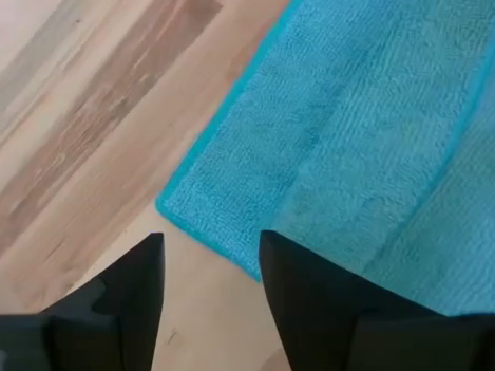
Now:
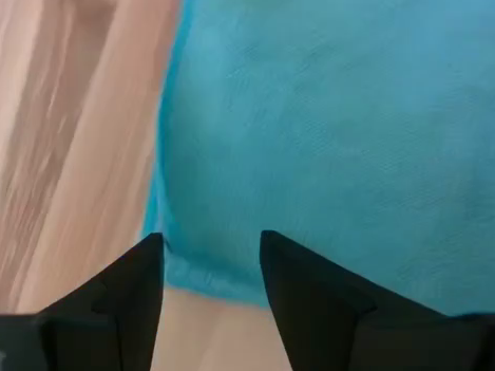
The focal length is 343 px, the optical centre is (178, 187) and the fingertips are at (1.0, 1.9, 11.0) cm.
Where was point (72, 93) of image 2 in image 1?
[160, 58]
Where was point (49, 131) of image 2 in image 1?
[129, 80]
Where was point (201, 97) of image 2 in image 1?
[260, 101]
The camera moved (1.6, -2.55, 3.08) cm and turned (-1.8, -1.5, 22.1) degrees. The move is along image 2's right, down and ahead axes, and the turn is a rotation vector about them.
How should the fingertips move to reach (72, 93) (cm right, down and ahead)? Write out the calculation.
Match in image 1: (160, 58)
Lens distortion: small
With the camera's turn undone = (160, 58) rotated by (1.8, 1.5, -22.1) degrees = (119, 61)
Disparity in x = 119 − 72 = 47 px
Pixels from centre = 119 − 178 = -59 px
Depth = (focal length × move right − pixels from centre × move ahead) / disparity = (343 × 1.6 − (-59) × 3.08) / 47 = (548.8 − (-181.72)) / 47 = 730.52 / 47 = 15.5 cm
Right of the camera = (x − centre x) × depth / focal length = (72 − 178) × 15.5 / 343 = -4.8 cm
Down from the camera = (y − centre y) × depth / focal length = (93 − 187) × 15.5 / 343 = -4.2 cm
From the fingertips = (right, down, depth) − fingertips = (-4.8, -4.2, 15.5) − (1.0, 1.9, 11.0) = (-5.8, -6.1, 4.5) cm
Would closing now pinch that exact spot? no
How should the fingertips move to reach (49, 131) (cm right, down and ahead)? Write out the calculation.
Match in image 1: (129, 80)
Lens distortion: small
With the camera's turn undone = (129, 80) rotated by (1.8, 1.5, -22.1) degrees = (99, 94)
Disparity in x = 99 − 49 = 50 px
Pixels from centre = 99 − 178 = -79 px
Depth = (focal length × move right − pixels from centre × move ahead) / disparity = (343 × 1.6 − (-79) × 3.08) / 50 = (548.8 − (-243.32)) / 50 = 792.12 / 50 = 15.8 cm
Right of the camera = (x − centre x) × depth / focal length = (49 − 178) × 15.8 / 343 = -5.9 cm
Down from the camera = (y − centre y) × depth / focal length = (131 − 187) × 15.8 / 343 = -2.6 cm
From the fingertips = (right, down, depth) − fingertips = (-5.9, -2.6, 15.8) − (1.0, 1.9, 11.0) = (-6.9, -4.5, 4.8) cm
Would closing now pinch that exact spot? no
